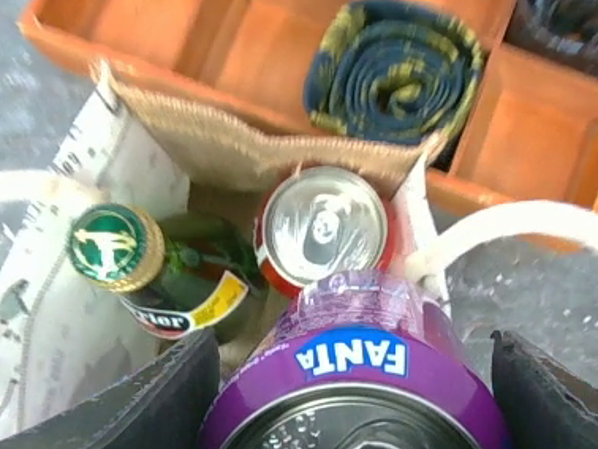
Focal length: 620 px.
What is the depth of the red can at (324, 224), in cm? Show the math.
Physical size ≈ 6.2 cm
Opposite edges: (254, 245), (389, 205)
Size in pixels = √((389 − 254)² + (245 − 205)²) = 141 px
Distance from the camera = focal length × physical size / size in pixels = 620 × 6.2 / 141 = 27.3 cm
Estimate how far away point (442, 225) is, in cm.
38.6
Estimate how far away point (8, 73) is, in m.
0.386
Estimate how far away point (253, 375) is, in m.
0.109
